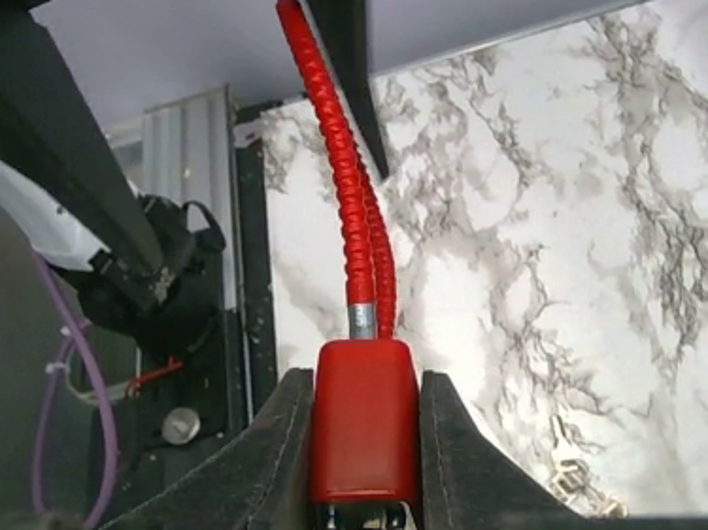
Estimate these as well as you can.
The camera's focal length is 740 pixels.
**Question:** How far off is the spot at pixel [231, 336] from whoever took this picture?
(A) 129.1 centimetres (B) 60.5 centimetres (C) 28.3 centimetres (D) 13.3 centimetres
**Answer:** (B) 60.5 centimetres

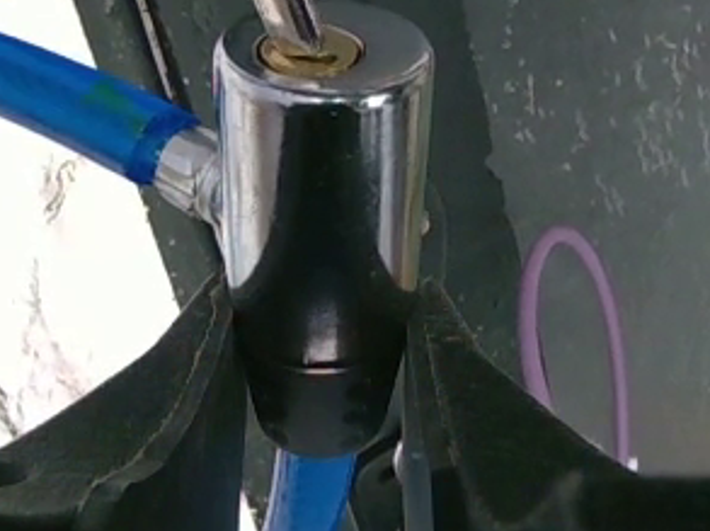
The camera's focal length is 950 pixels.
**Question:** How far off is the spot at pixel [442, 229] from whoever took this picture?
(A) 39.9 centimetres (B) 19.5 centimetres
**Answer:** (A) 39.9 centimetres

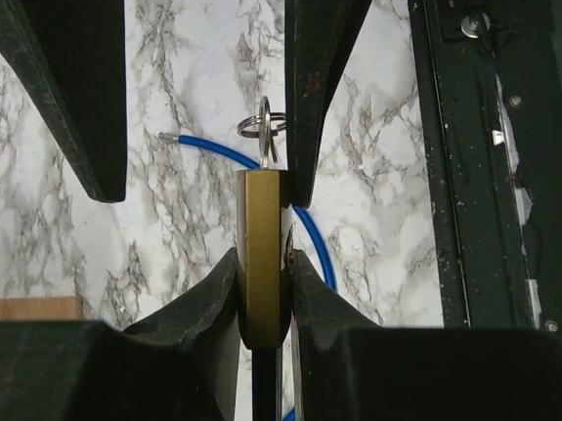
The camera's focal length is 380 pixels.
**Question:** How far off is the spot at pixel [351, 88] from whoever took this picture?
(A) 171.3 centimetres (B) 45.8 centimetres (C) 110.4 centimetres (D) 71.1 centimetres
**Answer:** (B) 45.8 centimetres

